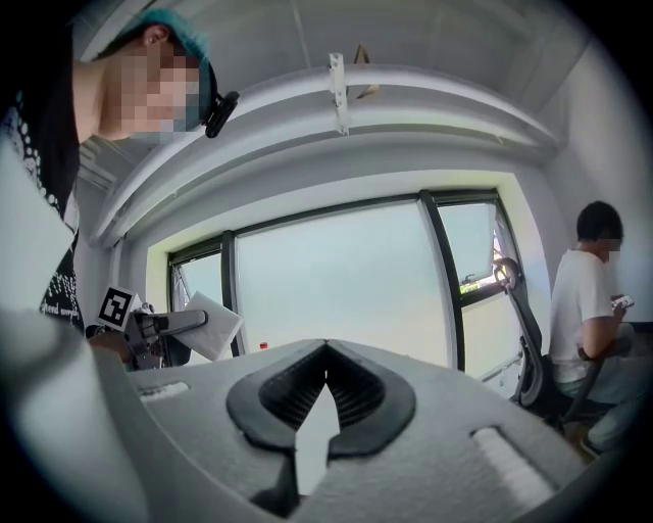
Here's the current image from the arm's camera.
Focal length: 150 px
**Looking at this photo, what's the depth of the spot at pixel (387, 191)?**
about 1.040 m

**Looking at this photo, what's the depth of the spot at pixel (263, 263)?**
about 1.208 m

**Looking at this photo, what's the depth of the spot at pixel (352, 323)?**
about 1.056 m

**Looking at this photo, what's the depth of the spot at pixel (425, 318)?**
about 0.998 m

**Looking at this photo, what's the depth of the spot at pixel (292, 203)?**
about 1.018 m

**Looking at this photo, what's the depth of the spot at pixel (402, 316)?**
about 1.024 m

